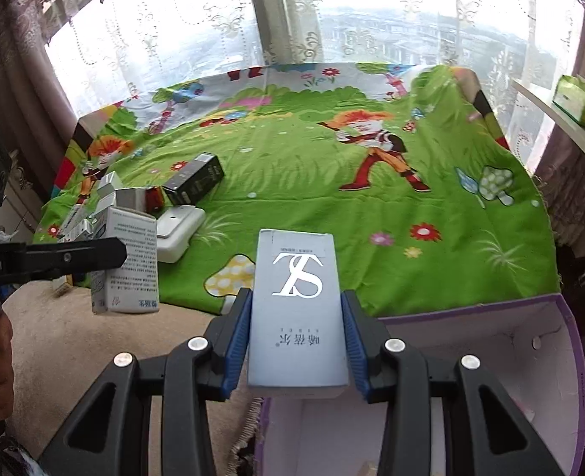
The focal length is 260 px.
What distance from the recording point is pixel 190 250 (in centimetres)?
28.9

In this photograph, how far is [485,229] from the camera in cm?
22.9

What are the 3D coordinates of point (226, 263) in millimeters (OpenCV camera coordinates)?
(-70, 27, 271)

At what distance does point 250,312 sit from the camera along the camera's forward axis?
11.0 cm

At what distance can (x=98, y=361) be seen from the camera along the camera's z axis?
5.81 inches

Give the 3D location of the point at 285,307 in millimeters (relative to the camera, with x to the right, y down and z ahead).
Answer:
(-3, 30, 111)

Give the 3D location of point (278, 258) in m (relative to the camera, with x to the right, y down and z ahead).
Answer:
(-0.007, 0.010, 0.128)

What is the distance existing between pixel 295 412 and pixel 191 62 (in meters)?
0.843

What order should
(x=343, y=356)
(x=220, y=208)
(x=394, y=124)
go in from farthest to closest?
(x=394, y=124) → (x=220, y=208) → (x=343, y=356)

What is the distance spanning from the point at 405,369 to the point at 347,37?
2.344ft

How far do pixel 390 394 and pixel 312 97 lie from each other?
1.965ft

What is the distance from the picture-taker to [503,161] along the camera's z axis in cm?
24.8

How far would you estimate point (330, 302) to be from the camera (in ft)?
0.373

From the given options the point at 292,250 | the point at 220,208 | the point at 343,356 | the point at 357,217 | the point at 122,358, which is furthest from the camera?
the point at 220,208

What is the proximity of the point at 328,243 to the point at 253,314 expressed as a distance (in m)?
0.055

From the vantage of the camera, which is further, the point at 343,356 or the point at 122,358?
the point at 343,356

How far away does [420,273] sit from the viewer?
0.732 feet

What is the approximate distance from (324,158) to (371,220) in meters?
0.138

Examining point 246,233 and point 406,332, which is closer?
point 406,332

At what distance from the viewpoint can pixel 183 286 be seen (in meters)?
0.256

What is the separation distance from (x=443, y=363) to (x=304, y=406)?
217 millimetres

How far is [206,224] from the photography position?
0.315 meters

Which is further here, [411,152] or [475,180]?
[411,152]
